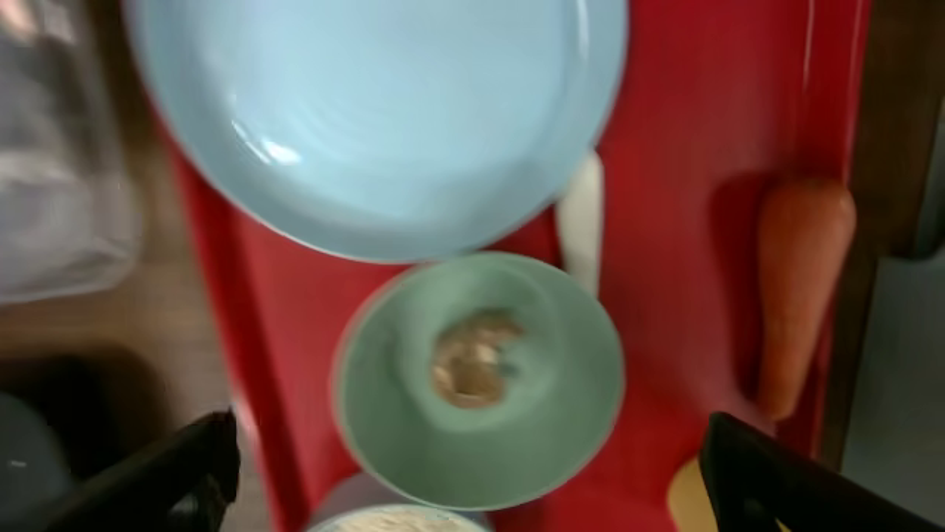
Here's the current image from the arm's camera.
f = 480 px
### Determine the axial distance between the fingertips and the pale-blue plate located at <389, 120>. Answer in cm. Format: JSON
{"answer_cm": 14.3}

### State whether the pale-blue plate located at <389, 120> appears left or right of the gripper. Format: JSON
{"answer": "left"}

